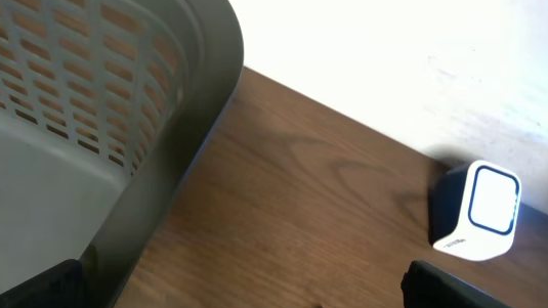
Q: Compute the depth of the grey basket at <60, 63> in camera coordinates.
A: 253 millimeters
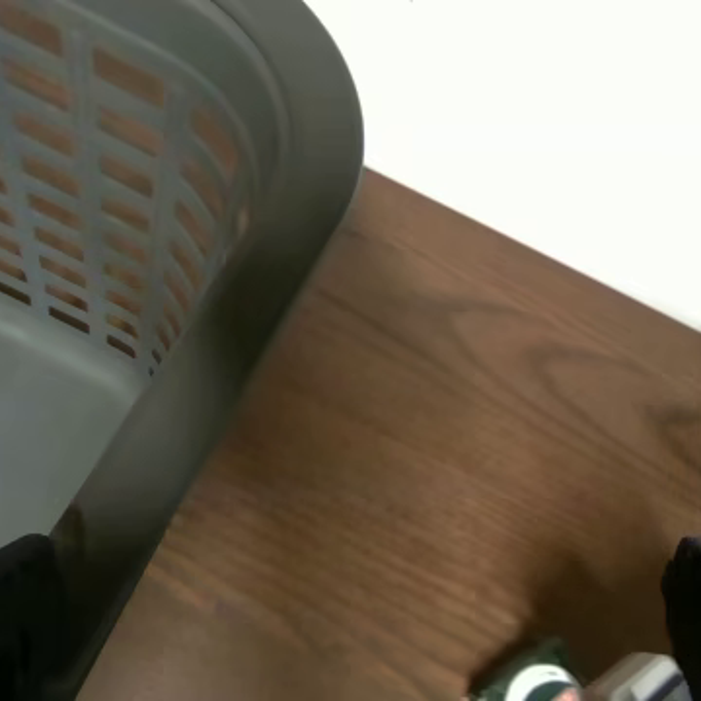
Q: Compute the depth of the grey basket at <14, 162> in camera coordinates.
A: 251 millimeters
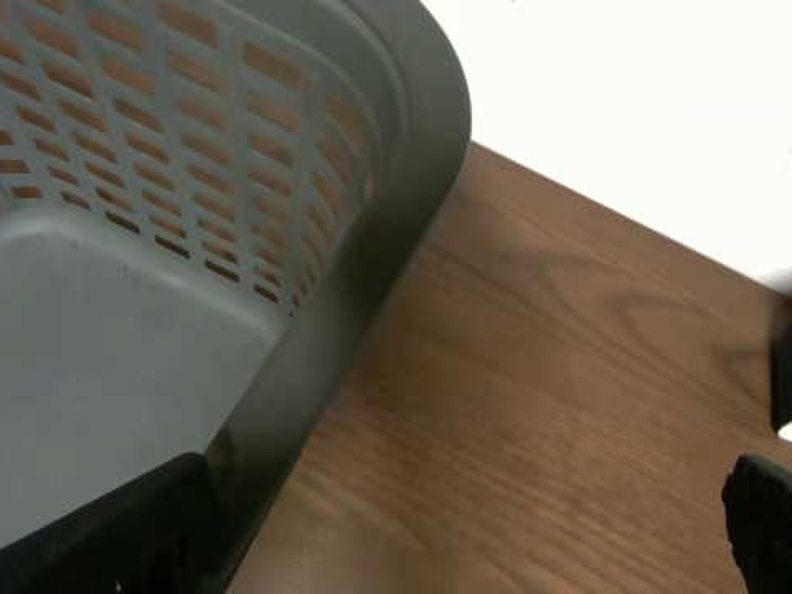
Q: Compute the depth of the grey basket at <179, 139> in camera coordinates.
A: 247 millimeters
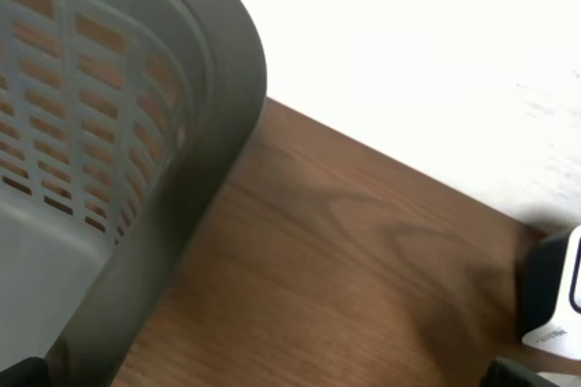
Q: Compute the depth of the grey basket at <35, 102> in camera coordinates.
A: 248 millimeters
